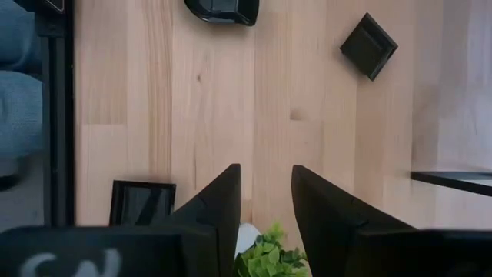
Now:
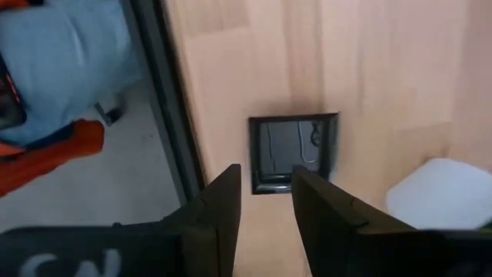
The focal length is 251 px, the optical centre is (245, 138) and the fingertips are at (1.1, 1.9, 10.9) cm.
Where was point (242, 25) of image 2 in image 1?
[123, 122]
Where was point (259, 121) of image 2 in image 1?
[123, 184]
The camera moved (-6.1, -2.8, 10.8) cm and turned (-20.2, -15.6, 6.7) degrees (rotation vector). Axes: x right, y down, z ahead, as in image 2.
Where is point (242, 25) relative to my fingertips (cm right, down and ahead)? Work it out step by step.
In image 1: (123, 122)
Lens distortion: small
Without the rotation = (123, 122) rotated by (20.2, 15.6, -6.7) degrees = (188, 44)
Disparity in x = 188 - 242 = -54 px
Pixels from centre = 188 - 245 = -57 px
Depth = (focal length * move right - pixels from centre * move ahead) / disparity = (251 * (-6.1) - (-57) * 10.8) / (-54) = (-1531.1 - (-615.6)) / (-54) = -915.5 / (-54) = 17.0 cm
Right of the camera = (x - centre x) * depth / focal length = (242 - 245) * 17.0 / 251 = -0.2 cm
Down from the camera = (y - centre y) * depth / focal length = (25 - 138) * 17.0 / 251 = -7.7 cm
Offset = (right, down, depth) - fingertips = (-0.2, -7.7, 17.0) - (1.1, 1.9, 10.9) = (-1.3, -9.6, 6.1) cm
Between the fingers? no
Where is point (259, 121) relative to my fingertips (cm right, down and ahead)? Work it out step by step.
In image 1: (123, 184)
Lens distortion: small
Without the rotation = (123, 184) rotated by (20.2, 15.6, -6.7) degrees = (201, 103)
Disparity in x = 201 - 259 = -58 px
Pixels from centre = 201 - 245 = -44 px
Depth = (focal length * move right - pixels from centre * move ahead) / disparity = (251 * (-6.1) - (-44) * 10.8) / (-58) = (-1531.1 - (-475.2)) / (-58) = -1055.9 / (-58) = 18.2 cm
Right of the camera = (x - centre x) * depth / focal length = (259 - 245) * 18.2 / 251 = 1.0 cm
Down from the camera = (y - centre y) * depth / focal length = (121 - 138) * 18.2 / 251 = -1.2 cm
Offset = (right, down, depth) - fingertips = (1.0, -1.2, 18.2) - (1.1, 1.9, 10.9) = (-0.1, -3.1, 7.3) cm
Between the fingers? no
